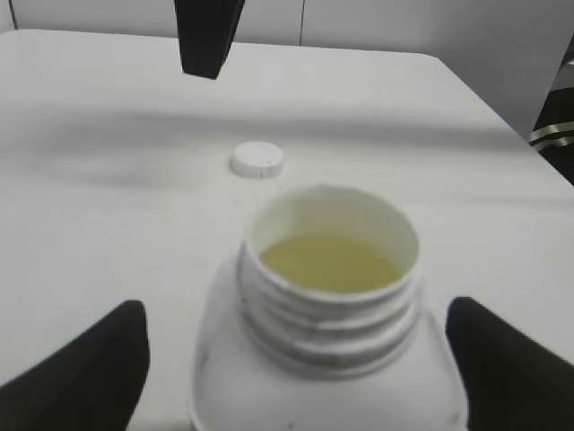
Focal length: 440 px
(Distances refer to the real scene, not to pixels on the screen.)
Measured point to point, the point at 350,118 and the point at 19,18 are 50.4 centimeters apart.
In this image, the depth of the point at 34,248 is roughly 23.3 centimeters.
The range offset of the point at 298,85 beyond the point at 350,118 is 6.6 centimeters.
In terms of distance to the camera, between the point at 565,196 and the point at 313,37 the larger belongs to the point at 313,37.
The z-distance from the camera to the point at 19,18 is 61.3 centimeters.
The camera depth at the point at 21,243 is 23.6 centimeters.
